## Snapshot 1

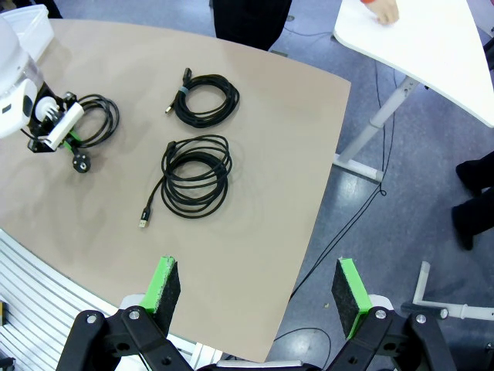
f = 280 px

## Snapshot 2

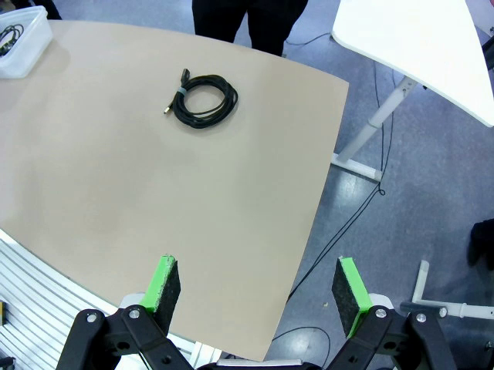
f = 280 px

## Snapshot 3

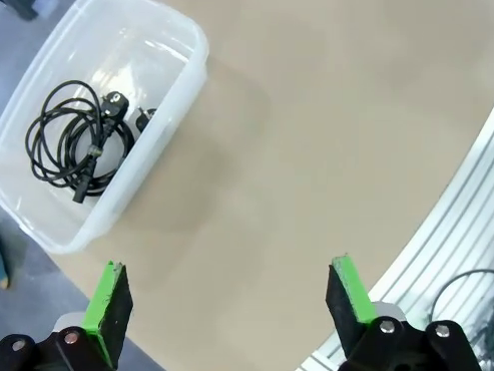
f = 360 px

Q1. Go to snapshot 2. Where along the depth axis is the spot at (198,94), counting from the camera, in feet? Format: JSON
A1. {"value_ft": 1.8}

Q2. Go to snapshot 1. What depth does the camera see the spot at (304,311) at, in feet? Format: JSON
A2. {"value_ft": 4.2}

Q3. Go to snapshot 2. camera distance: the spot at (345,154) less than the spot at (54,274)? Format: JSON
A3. {"value": false}

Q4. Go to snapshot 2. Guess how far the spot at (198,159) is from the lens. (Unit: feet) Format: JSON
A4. {"value_ft": 1.7}

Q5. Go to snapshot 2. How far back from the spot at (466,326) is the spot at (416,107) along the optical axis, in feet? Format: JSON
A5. {"value_ft": 1.2}

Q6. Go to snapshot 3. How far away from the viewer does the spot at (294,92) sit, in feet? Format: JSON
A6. {"value_ft": 1.6}

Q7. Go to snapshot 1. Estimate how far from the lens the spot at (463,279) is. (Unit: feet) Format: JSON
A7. {"value_ft": 4.3}

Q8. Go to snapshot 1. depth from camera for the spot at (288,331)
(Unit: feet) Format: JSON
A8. {"value_ft": 4.1}

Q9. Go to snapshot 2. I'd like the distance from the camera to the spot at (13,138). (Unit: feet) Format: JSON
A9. {"value_ft": 1.7}

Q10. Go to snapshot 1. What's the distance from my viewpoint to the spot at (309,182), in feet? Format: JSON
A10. {"value_ft": 1.6}

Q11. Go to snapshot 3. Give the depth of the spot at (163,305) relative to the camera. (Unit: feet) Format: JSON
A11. {"value_ft": 1.6}

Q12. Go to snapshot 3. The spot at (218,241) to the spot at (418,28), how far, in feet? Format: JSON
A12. {"value_ft": 1.4}

